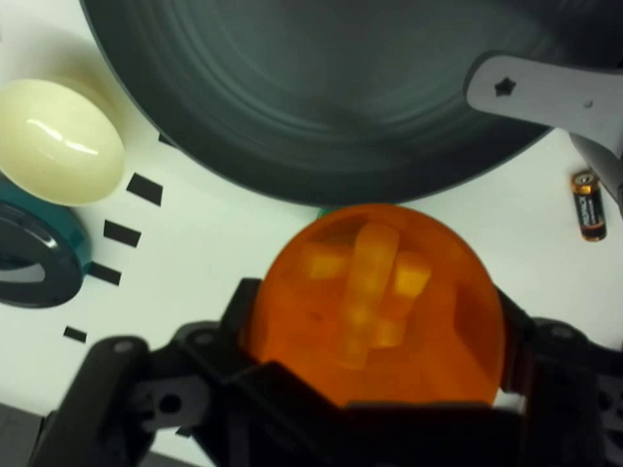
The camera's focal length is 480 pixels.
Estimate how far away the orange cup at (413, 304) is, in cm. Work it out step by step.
Actual span ≈ 7.4 cm
Edge pixels: (253, 305), (501, 304)
Span in the image = √((501 − 253)² + (305 − 304)²) = 248 px
Depth = focal length × actual span / span in the image = 480 × 7.4 / 248 = 14.3 cm
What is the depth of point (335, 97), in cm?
27.2
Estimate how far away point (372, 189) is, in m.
0.277
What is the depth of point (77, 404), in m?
0.094
